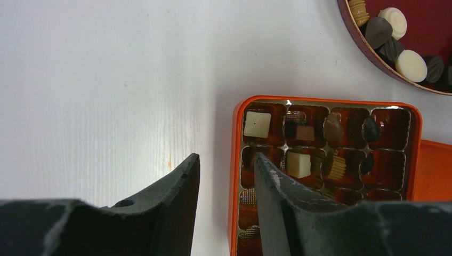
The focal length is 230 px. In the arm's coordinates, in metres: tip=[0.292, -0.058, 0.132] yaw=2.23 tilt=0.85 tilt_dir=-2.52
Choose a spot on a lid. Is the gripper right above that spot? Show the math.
Lid: pixel (434, 170)
Where the gripper would land: (222, 141)
Offset right in the picture ~ 0.266 m
Offset up in the picture ~ -0.039 m
Picture right, in the arm's axes = (cos(yaw), sin(yaw)) = (cos(2.23), sin(2.23)) = (-0.612, 0.790)
Picture up, in the arm's axes = (-sin(yaw), cos(yaw)) = (-0.790, -0.612)
Move = offset right * picture right + offset up * picture up = 0.266 * (-0.612, 0.790) + (-0.039) * (-0.790, -0.612) = (-0.132, 0.234) m
Goal = tip + move = (0.292, -0.058) + (-0.132, 0.234) = (0.160, 0.176) m
Distance to move = sqrt((-0.132)**2 + 0.234**2) = 0.269 m
Lined up (within 0.02 m)? 0.269 >= 0.02, so no
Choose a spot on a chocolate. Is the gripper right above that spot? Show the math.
Chocolate: pixel (379, 28)
Where the gripper would land: (222, 141)
Offset right in the picture ~ 0.172 m
Offset up in the picture ~ 0.126 m
Picture right, in the arm's axes = (cos(yaw), sin(yaw)) = (cos(2.23), sin(2.23)) = (-0.612, 0.790)
Picture up, in the arm's axes = (-sin(yaw), cos(yaw)) = (-0.790, -0.612)
Move = offset right * picture right + offset up * picture up = 0.172 * (-0.612, 0.790) + 0.126 * (-0.790, -0.612) = (-0.205, 0.059) m
Goal = tip + move = (0.292, -0.058) + (-0.205, 0.059) = (0.087, 0.001) m
Distance to move = sqrt((-0.205)**2 + 0.059**2) = 0.213 m
Lined up (within 0.02 m)? 0.213 >= 0.02, so no
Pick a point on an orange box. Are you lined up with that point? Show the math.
Orange box: pixel (427, 186)
Where the gripper would land: (222, 141)
Offset right in the picture ~ 0.258 m
Offset up in the picture ~ -0.060 m
Picture right, in the arm's axes = (cos(yaw), sin(yaw)) = (cos(2.23), sin(2.23)) = (-0.612, 0.790)
Picture up, in the arm's axes = (-sin(yaw), cos(yaw)) = (-0.790, -0.612)
Move = offset right * picture right + offset up * picture up = 0.258 * (-0.612, 0.790) + (-0.060) * (-0.790, -0.612) = (-0.110, 0.241) m
Goal = tip + move = (0.292, -0.058) + (-0.110, 0.241) = (0.182, 0.183) m
Distance to move = sqrt((-0.110)**2 + 0.241**2) = 0.265 m
Lined up (within 0.02 m)? 0.265 >= 0.02, so no
